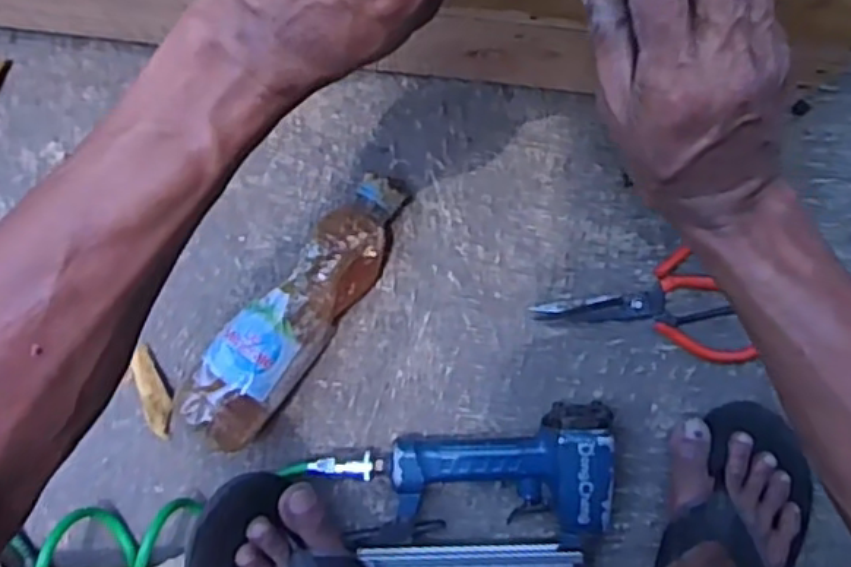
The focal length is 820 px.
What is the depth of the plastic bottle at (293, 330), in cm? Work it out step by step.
Edge pixels: (400, 181), (201, 432)
Actual span ≈ 24.6 cm
Apparent span = √((400 - 201)² + (432 - 181)²) = 320 px
Depth = focal length · actual span / apparent span = 820 · 24.6 / 320 = 63.0 cm
